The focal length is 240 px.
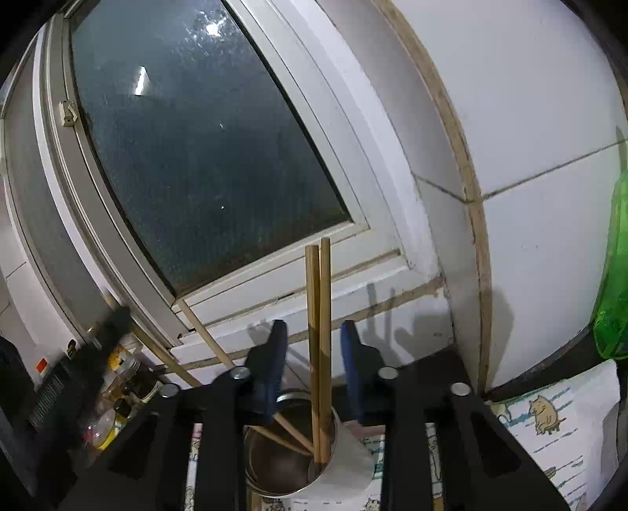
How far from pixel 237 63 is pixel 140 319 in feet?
1.33

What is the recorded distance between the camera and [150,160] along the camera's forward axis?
28.4 centimetres

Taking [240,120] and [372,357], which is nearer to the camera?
[372,357]

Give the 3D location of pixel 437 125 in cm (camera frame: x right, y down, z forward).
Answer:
(6.4, -7.3, 10.1)

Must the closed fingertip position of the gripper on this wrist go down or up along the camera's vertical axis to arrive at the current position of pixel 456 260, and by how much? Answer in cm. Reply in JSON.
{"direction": "up", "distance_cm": 4.0}

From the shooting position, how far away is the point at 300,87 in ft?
0.70

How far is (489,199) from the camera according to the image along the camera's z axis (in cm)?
10.4

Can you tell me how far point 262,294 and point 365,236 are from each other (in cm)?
16.3

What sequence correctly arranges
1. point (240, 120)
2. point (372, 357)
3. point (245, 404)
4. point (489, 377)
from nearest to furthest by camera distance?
point (245, 404) → point (372, 357) → point (489, 377) → point (240, 120)

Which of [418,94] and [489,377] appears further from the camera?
[489,377]

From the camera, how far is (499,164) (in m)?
0.09

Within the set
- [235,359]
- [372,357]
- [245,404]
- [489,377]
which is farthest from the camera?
[235,359]

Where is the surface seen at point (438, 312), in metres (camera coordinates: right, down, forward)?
(0.141, 0.054, 0.249)

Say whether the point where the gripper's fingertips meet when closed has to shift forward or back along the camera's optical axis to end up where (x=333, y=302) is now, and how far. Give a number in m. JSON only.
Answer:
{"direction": "forward", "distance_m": 0.138}

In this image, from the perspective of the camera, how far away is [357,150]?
242 millimetres

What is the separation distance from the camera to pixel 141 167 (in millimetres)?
289

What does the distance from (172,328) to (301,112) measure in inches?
15.31

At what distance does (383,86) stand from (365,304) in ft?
0.71

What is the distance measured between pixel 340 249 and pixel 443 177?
0.18 meters

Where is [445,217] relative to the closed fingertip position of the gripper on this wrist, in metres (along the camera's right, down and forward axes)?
(0.096, -0.072, 0.031)

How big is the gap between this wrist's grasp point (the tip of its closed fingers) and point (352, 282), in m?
0.15

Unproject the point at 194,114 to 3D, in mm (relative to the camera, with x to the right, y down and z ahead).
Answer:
(-167, -207, 256)

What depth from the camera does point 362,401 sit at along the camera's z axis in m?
0.07

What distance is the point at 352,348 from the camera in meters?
0.09

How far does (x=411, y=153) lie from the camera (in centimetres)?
17.2

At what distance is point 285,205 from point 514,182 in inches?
10.54

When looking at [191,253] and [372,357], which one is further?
[191,253]
